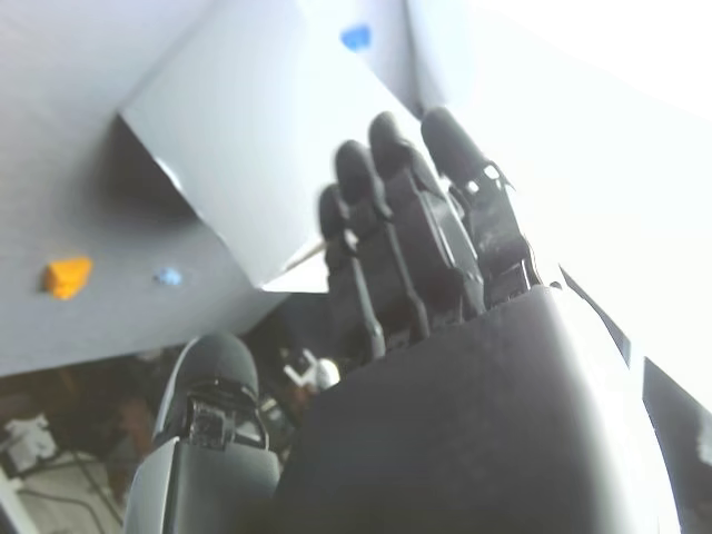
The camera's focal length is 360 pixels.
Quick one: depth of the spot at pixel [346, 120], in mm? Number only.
224
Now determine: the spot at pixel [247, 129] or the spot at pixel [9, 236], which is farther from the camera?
spot at pixel [9, 236]
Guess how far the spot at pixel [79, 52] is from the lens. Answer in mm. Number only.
210
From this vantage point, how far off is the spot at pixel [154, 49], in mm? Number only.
238
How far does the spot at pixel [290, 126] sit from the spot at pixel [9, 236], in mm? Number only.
240
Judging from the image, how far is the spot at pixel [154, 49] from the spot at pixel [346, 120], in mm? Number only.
141
